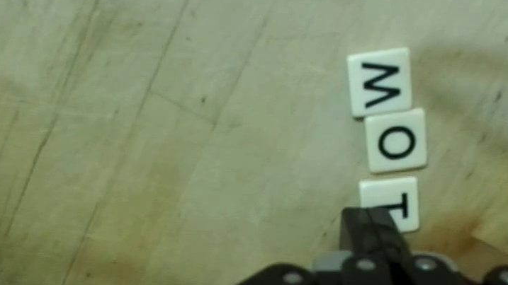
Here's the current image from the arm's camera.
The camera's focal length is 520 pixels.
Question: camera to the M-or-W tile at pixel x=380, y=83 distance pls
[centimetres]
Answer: ~15.9 centimetres

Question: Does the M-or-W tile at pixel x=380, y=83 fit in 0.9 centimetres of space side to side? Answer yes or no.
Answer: no

